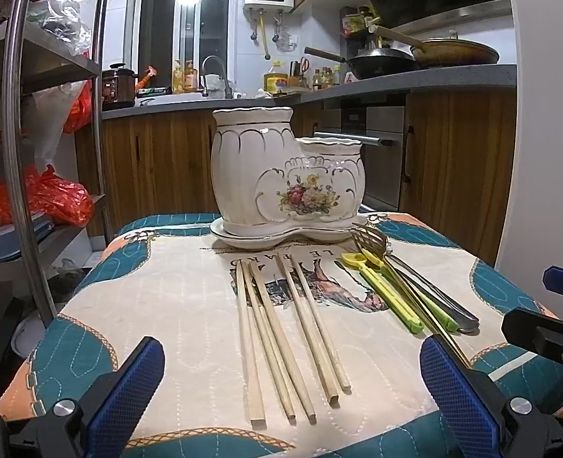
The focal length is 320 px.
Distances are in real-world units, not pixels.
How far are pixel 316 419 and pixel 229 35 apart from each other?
2532 mm

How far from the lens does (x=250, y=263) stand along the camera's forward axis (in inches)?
12.37

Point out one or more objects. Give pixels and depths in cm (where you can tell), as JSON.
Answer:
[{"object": "metal shelf rack", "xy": [19, 84]}, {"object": "wooden chopsticks", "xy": [279, 331], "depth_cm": 20.8}, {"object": "kitchen counter", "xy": [397, 81], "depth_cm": 72.9}, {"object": "ceramic utensil holder", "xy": [288, 177], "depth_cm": 32.0}]

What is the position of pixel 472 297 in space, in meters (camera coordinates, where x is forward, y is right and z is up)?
(0.242, 0.170, -0.058)

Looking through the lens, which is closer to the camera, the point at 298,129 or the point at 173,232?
the point at 173,232

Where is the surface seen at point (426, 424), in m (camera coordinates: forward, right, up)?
(0.127, 0.074, -0.098)

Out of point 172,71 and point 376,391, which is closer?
point 376,391

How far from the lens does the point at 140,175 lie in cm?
161.6

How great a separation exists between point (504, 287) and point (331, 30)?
2194 mm

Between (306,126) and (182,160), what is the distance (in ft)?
2.27

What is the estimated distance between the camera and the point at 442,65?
84.2 cm

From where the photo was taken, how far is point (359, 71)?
1.25 meters

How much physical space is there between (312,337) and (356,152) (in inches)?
8.61

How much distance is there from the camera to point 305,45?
2000 mm

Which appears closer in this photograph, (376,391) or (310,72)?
(376,391)

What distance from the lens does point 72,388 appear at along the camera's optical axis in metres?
0.14

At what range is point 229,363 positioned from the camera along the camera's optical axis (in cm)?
17.8

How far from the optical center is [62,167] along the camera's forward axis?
4.181ft
